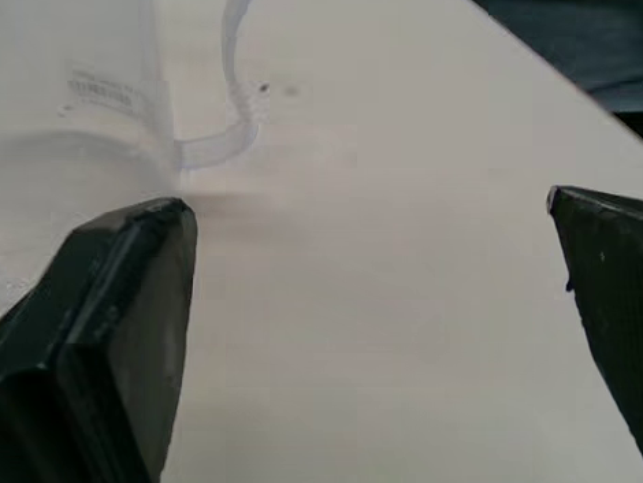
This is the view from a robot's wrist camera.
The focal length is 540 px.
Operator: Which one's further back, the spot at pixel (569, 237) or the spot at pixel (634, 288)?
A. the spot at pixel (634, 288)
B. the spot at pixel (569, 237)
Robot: B
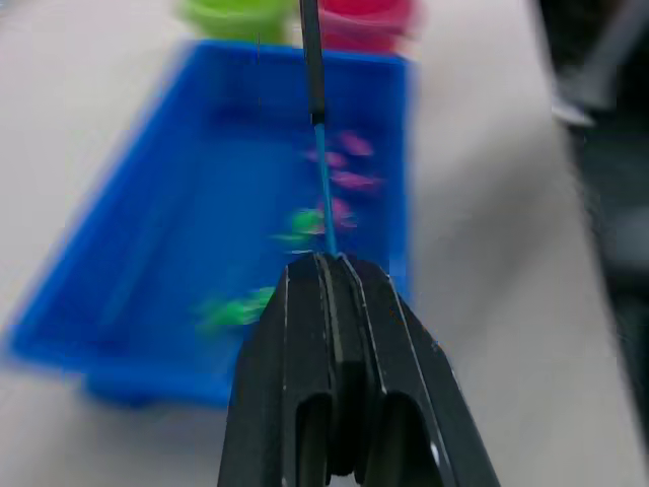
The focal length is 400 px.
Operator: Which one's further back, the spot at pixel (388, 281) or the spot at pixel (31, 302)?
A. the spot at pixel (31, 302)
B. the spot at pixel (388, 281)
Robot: A
